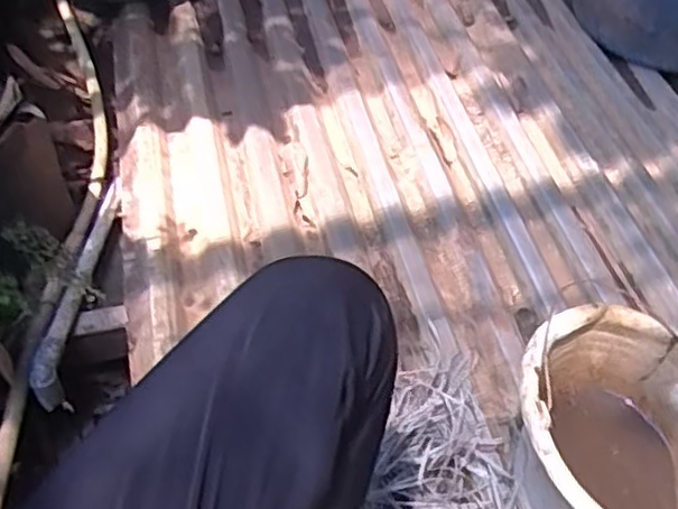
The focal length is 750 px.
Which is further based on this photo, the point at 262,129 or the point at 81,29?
the point at 81,29

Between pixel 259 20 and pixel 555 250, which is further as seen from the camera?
pixel 259 20

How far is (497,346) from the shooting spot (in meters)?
0.931

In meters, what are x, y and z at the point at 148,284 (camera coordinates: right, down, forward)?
(-0.234, 0.036, 0.947)

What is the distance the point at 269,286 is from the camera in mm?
514

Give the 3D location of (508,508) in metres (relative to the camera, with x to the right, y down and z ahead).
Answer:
(0.176, 0.263, 0.768)

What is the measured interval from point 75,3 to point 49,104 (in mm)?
197

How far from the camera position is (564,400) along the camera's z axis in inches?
32.39

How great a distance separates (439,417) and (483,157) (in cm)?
46.8

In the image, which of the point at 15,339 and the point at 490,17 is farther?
the point at 490,17

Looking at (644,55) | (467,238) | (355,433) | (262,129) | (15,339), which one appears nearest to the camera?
(355,433)

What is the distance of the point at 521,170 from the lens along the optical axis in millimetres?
1134

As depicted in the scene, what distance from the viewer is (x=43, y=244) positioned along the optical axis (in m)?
0.837

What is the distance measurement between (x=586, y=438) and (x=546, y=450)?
0.678ft

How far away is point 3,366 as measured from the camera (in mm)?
792

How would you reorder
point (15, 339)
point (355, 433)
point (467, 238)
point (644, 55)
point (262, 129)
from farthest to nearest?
point (644, 55), point (262, 129), point (467, 238), point (15, 339), point (355, 433)

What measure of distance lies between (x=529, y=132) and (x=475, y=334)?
41.0 centimetres

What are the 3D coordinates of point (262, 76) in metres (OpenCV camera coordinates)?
(-0.124, -0.295, 1.245)

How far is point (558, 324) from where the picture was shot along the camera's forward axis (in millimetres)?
735

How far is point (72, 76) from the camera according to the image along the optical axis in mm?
1271

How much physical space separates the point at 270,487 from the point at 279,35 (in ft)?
3.229

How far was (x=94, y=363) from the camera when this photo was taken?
3.110ft

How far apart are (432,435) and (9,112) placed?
64.2 centimetres
